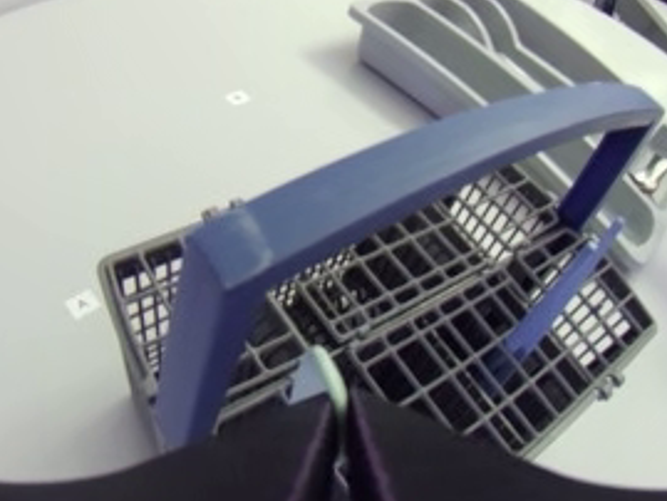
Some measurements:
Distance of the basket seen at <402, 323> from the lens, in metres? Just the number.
0.214

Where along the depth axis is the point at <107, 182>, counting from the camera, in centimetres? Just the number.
37.8

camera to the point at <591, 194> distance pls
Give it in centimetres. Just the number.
25.6

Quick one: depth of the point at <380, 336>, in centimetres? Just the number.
20.8

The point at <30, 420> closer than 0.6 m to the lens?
Yes

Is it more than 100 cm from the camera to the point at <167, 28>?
No

